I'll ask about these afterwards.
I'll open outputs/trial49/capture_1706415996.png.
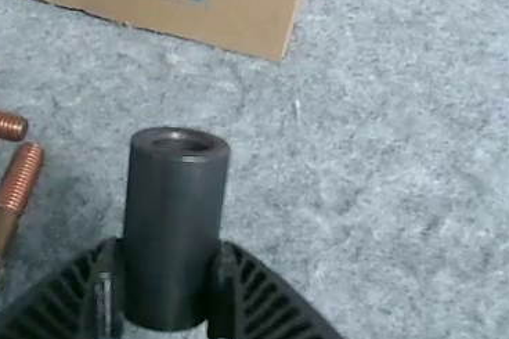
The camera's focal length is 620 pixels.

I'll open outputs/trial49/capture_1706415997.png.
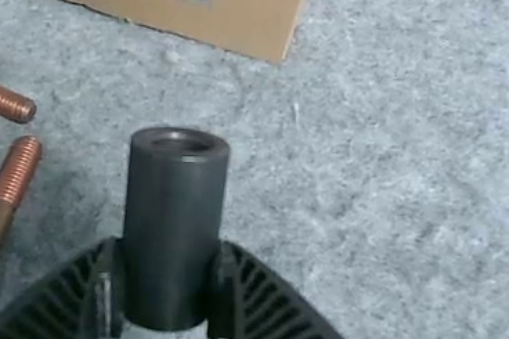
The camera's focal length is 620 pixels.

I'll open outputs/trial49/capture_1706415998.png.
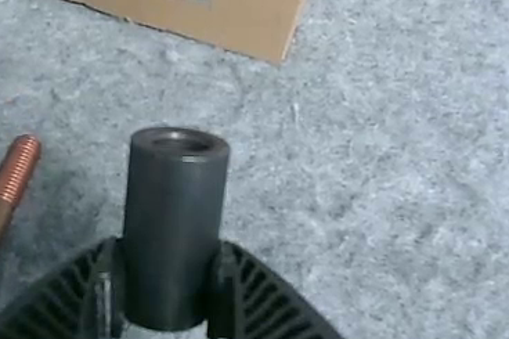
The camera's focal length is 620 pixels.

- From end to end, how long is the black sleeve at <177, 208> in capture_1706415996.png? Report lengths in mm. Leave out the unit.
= 38
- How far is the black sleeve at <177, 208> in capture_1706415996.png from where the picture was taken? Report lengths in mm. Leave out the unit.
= 105
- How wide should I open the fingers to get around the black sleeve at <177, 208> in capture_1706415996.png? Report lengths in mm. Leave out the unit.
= 17
